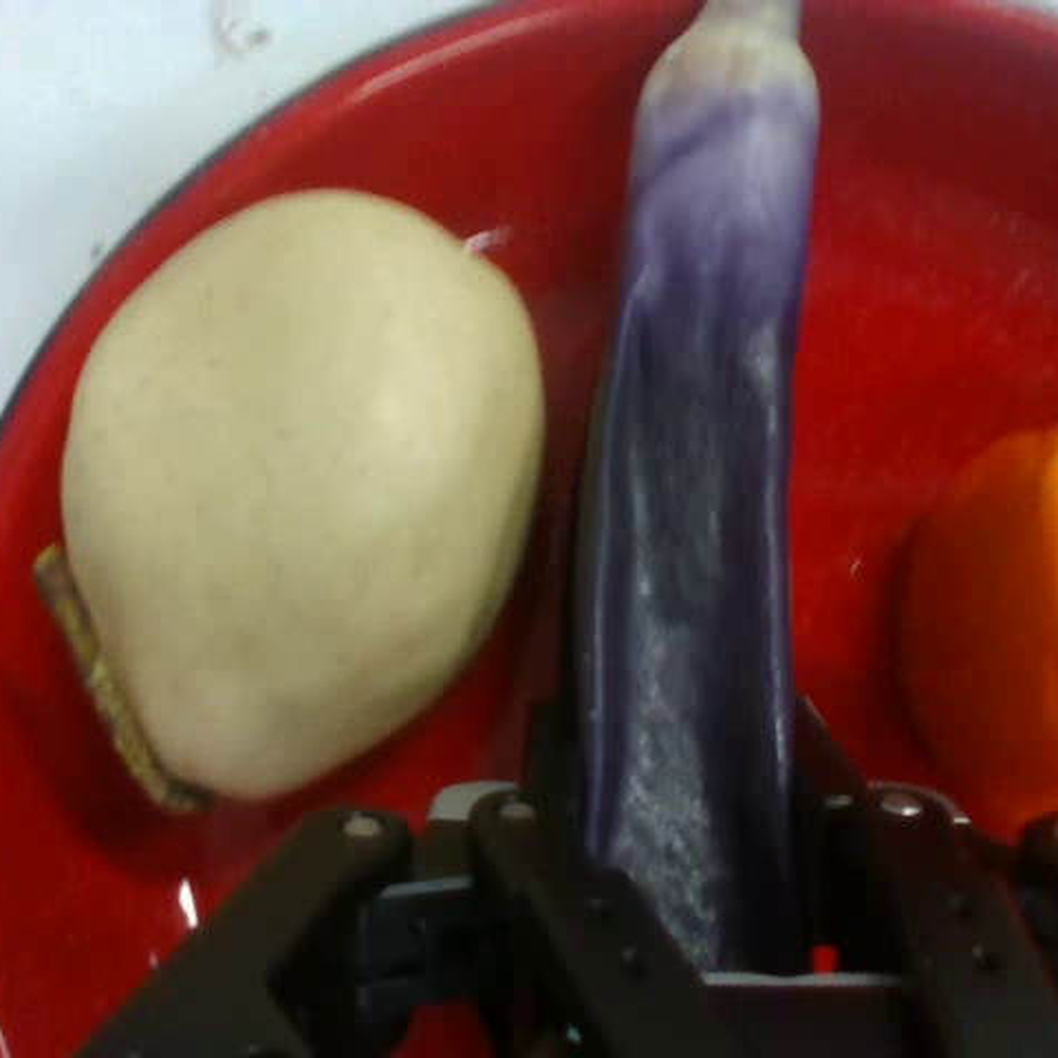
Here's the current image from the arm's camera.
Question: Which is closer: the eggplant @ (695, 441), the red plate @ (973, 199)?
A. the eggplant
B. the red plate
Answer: A

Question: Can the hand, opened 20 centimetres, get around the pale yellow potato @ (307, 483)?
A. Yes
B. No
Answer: A

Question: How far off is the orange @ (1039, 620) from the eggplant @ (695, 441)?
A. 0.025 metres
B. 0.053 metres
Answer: B

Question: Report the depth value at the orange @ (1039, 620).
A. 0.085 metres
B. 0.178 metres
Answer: B

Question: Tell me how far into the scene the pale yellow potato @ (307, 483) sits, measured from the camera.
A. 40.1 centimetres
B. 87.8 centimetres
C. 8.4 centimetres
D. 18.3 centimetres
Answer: D

